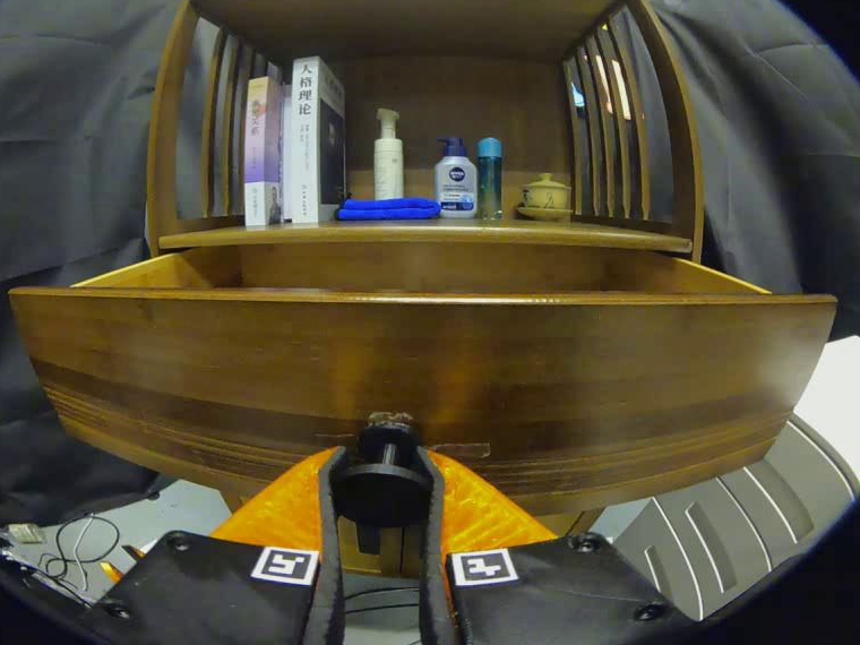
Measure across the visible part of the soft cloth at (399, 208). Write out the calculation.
Actual size ≈ 13.4 cm
Edge pixels: (339, 210), (439, 208)
Size in pixels = √((439 - 339)² + (210 - 208)²) = 100 px
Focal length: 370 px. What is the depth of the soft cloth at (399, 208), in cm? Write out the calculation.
Distance from the camera = focal length × actual size / size in pixels = 370 × 13.4 / 100 = 49.6 cm
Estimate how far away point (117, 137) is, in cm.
66.9
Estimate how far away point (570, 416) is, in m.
0.151
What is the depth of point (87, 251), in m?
0.662
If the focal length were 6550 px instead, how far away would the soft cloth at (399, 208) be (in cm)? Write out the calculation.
Distance from the camera = focal length × actual size / size in pixels = 6550 × 13.4 / 100 = 877.7 cm
